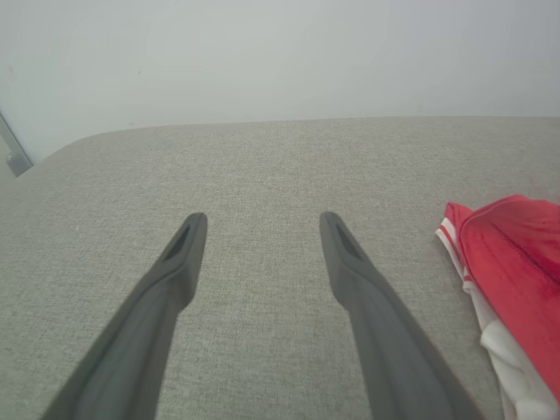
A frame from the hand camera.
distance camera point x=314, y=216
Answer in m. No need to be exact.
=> 0.24 m.
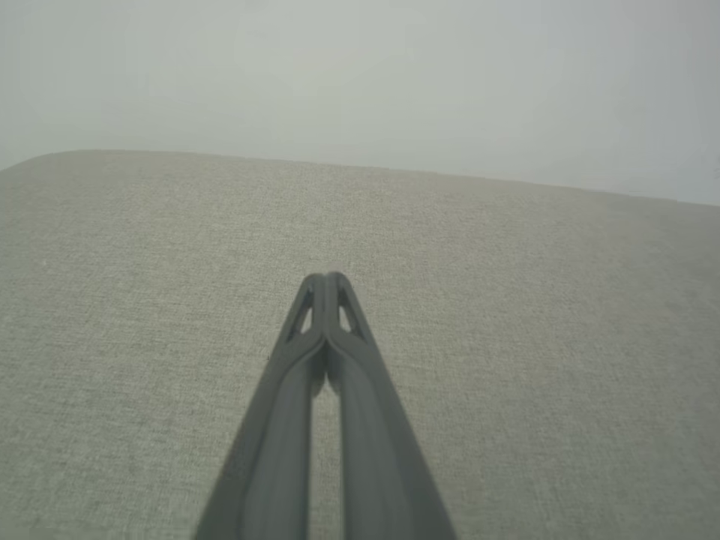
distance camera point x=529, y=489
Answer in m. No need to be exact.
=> 0.18 m.
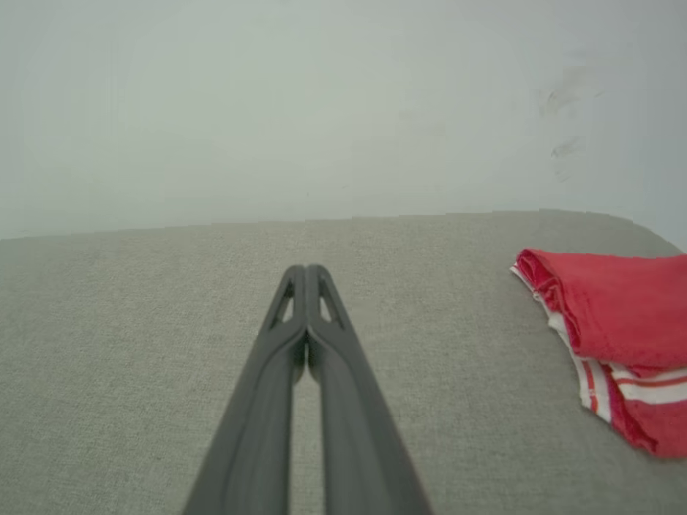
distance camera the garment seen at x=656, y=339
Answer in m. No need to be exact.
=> 0.23 m.
